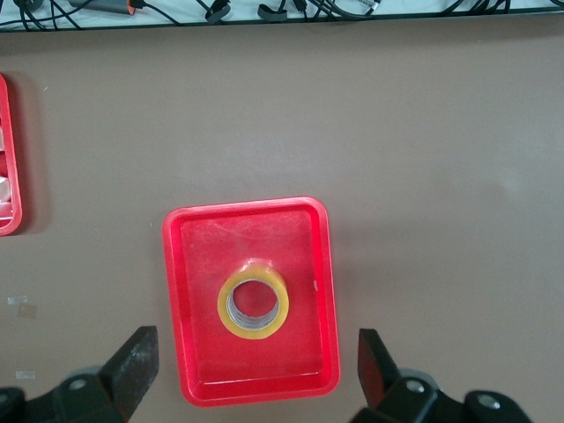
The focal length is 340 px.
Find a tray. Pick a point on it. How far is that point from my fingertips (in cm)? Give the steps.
Where the fingertips would meet: pixel (261, 337), depth ≈ 16.4 cm
Tray: pixel (256, 374), depth ≈ 59.1 cm
Ahead = object depth − fingertip depth = 59.1 − 16.4 = 42.7 cm
Right of the fingertips ≈ -3.8 cm
Down from the fingertips ≈ 22.2 cm
Total distance = √(ahead² + right² + down²) = √(42.7² + (-3.8)² + 22.2²) = 48.3 cm
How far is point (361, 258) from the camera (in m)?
0.583
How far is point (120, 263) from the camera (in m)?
0.576
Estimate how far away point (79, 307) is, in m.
0.579
